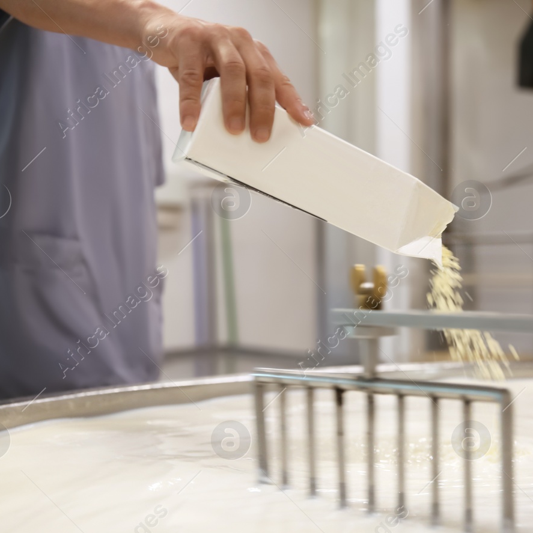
Tell me the distance between pixel (254,131) and the stainless steel rake @ (370,394).
Answer:
Straight line: 25 cm.
Which is further into the scene, the gray work coat @ (30,218) or the stainless steel rake @ (370,394)?
Answer:
I think the gray work coat.
How far off is pixel (254,131) from whoever took this picture?
Answer:
I'd say 76 cm.
Guess how far pixel (55,304) is from the lens.
Answer:
Its depth is about 123 cm.
camera to the white carton @ (321,179) longer than camera to pixel (139,137)? (yes/no)
Answer:
no
The gray work coat @ (30,218) and the white carton @ (321,179): distance?
Answer:
Somewhere around 60 cm.
how far apart pixel (139,137) and pixel (55,304)
Answer:
Around 29 cm, point to point.
Depth to pixel (354,218), please.
Answer:
78 cm, roughly.
